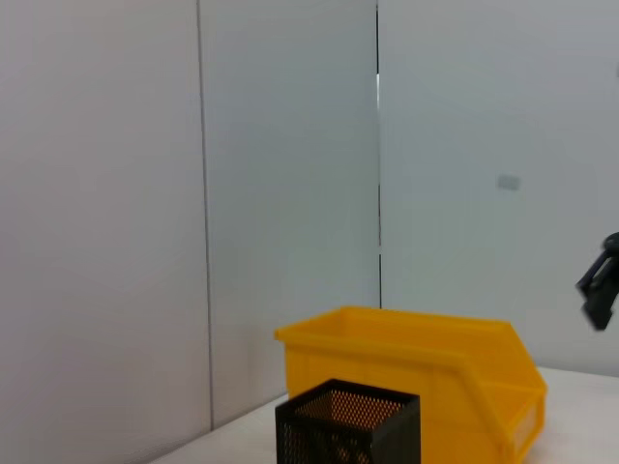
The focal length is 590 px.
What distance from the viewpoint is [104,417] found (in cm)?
51.3

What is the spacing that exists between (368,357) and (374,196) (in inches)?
18.25

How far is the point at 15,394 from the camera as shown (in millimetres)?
443

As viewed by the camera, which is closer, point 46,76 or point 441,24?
point 46,76

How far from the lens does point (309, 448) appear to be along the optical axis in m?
0.368

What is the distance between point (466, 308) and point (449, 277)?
53mm

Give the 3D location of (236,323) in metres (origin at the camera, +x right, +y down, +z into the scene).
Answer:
(-0.074, 0.098, 0.653)

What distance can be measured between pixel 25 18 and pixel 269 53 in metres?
0.302

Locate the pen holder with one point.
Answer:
(348, 425)

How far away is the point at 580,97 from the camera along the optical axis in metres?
0.805

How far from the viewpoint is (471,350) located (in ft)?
1.922

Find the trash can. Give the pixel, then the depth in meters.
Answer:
(426, 367), 0.480 meters

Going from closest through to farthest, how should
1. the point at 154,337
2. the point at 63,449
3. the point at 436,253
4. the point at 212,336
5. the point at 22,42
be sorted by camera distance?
the point at 22,42 → the point at 63,449 → the point at 154,337 → the point at 212,336 → the point at 436,253

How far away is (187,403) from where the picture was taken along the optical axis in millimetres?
595

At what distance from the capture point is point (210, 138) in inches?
23.75

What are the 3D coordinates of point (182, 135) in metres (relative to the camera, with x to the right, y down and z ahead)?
(-0.116, -0.096, 0.570)

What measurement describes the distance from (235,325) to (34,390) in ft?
0.777

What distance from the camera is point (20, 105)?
0.433 meters

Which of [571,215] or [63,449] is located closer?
[63,449]
